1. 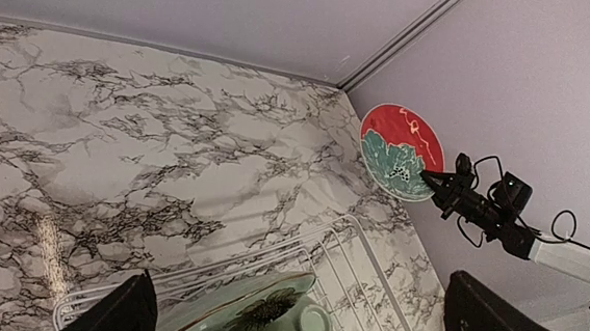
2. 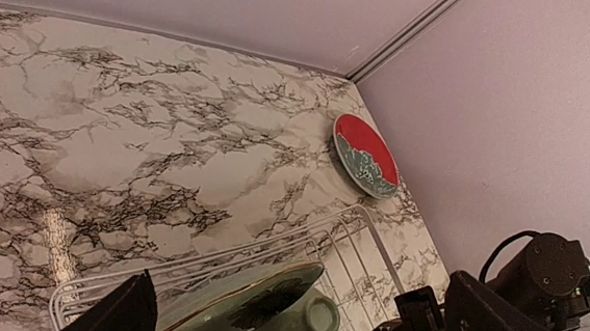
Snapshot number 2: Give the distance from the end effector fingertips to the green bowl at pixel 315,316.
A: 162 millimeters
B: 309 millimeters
B
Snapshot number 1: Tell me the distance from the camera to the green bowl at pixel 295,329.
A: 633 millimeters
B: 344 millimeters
B
